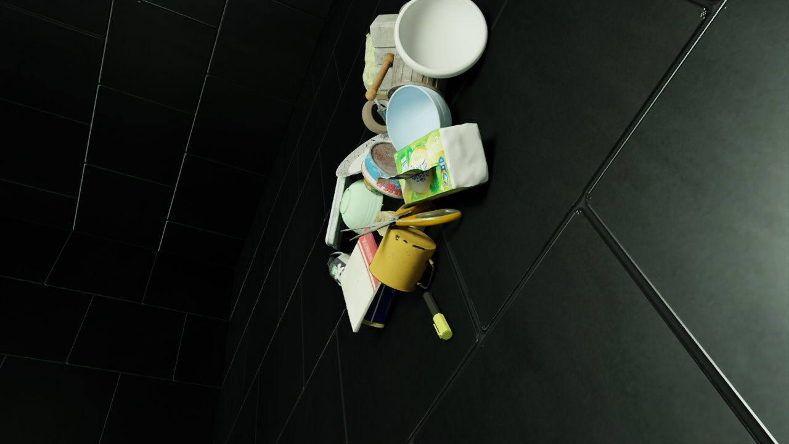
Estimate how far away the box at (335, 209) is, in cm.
154.1
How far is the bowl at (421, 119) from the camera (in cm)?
112.9
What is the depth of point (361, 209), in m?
1.393
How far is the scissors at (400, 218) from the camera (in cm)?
103.8
